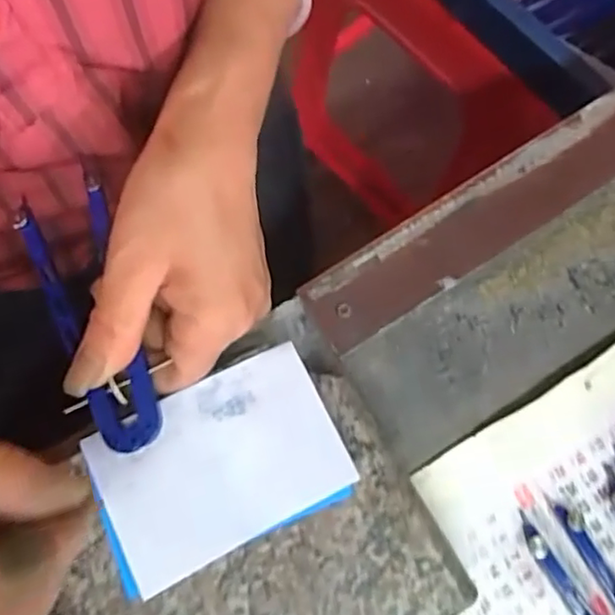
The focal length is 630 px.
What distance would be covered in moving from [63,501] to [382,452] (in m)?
0.12

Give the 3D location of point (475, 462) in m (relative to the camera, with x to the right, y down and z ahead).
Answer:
(0.074, 0.068, 0.280)

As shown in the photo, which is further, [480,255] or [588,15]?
[588,15]

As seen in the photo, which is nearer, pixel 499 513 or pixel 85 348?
pixel 85 348

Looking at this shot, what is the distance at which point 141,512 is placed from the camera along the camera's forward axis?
24.9cm

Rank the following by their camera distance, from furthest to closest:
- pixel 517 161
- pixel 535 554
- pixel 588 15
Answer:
pixel 588 15, pixel 517 161, pixel 535 554

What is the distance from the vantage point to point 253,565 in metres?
0.25

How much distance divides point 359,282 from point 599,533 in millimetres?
151

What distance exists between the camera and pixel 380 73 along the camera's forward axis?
1004 mm

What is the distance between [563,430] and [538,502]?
0.03 m

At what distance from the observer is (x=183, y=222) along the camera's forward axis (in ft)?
0.77

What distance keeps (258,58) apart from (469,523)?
0.716 ft

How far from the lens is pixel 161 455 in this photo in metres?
0.26

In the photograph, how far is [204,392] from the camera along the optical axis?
263mm

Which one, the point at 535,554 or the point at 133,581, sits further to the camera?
the point at 535,554

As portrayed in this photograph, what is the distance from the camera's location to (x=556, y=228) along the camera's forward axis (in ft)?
0.98

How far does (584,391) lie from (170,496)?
0.609 feet

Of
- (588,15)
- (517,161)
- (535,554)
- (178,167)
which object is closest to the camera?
(178,167)

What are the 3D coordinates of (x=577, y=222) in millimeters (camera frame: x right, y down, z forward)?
(131, -42, 302)

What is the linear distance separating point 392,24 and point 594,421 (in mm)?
428

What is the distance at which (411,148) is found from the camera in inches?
39.16

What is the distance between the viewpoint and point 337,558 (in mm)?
253

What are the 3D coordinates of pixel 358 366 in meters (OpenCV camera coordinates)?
(0.023, 0.027, 0.288)
